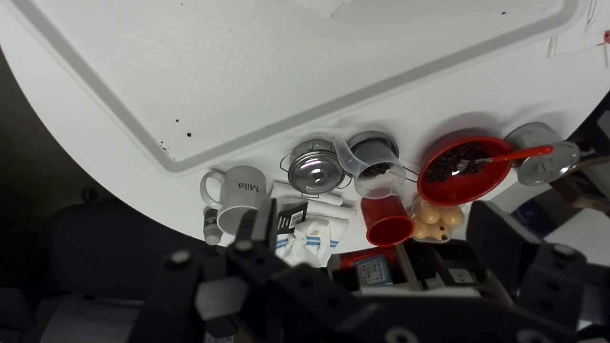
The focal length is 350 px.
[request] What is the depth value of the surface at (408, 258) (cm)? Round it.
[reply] 135 cm.
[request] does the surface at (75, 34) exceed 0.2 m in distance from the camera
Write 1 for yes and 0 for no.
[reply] 1
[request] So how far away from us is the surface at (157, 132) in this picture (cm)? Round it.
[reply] 55 cm.
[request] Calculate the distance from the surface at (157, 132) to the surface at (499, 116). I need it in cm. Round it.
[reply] 56 cm.
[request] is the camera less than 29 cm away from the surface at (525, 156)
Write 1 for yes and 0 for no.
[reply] 0
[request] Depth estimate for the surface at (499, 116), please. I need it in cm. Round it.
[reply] 60 cm.
